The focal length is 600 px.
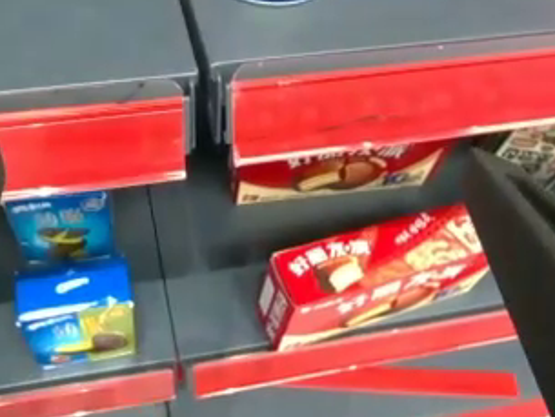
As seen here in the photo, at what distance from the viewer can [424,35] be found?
290 mm

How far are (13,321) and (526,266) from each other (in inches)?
22.70

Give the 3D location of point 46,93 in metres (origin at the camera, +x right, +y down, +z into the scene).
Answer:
(-0.095, -0.047, 0.234)

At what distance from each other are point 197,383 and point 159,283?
0.113 m

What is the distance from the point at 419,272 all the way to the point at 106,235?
316 millimetres

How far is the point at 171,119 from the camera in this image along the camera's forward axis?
10.00 inches

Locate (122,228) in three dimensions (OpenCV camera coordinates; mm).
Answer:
(-178, 23, 674)

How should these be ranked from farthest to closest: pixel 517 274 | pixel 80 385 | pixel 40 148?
pixel 80 385
pixel 40 148
pixel 517 274

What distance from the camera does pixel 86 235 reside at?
58.9 cm

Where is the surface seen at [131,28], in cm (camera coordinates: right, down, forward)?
(-6.6, -8.2, 26.1)

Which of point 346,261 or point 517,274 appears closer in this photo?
point 517,274

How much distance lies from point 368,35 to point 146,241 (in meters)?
0.448

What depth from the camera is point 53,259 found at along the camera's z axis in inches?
23.79

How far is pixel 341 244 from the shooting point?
0.597 metres

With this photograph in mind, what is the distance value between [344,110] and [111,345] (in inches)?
14.77

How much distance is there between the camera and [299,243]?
701mm

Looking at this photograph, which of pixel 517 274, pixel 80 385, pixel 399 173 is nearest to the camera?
pixel 517 274

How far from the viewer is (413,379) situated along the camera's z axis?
1050 millimetres

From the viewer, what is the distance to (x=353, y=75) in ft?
0.905

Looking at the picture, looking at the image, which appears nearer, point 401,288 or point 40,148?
point 40,148

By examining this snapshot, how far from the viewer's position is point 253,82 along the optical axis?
262 millimetres

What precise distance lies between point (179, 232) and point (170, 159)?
429mm
